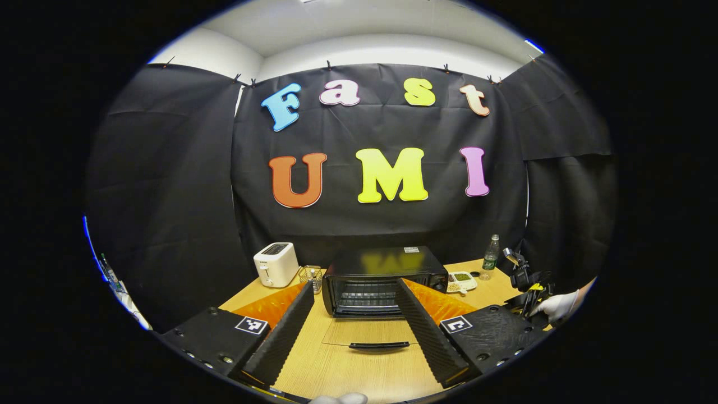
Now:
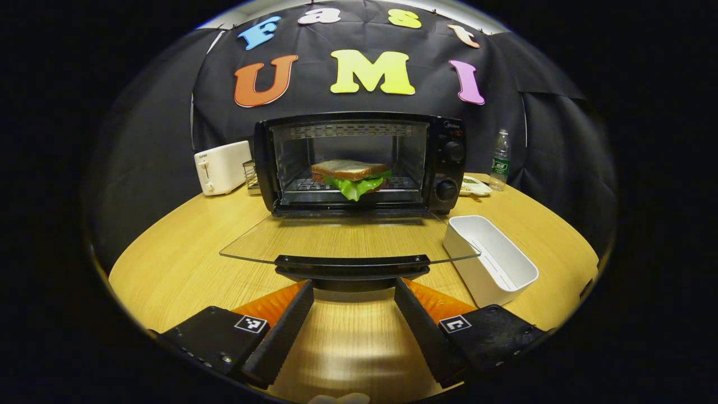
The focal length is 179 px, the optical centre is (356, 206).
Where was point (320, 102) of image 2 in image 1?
[350, 210]
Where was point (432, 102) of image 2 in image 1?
[442, 205]
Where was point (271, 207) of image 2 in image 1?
[331, 313]
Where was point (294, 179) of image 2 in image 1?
[341, 293]
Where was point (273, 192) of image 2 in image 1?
[332, 306]
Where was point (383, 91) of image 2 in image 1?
[402, 199]
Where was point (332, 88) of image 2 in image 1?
[359, 198]
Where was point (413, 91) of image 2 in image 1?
[426, 195]
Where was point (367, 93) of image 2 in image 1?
[388, 202]
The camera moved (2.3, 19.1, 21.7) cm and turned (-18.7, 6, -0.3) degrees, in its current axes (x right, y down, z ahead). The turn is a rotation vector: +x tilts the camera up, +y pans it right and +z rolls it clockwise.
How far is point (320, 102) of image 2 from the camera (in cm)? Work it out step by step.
Match in image 1: (350, 210)
Lens distortion: too large to triangulate
Depth ~ 52.5 cm
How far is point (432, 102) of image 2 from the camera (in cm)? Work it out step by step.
Match in image 1: (442, 205)
Lens distortion: too large to triangulate
Depth ~ 52.8 cm
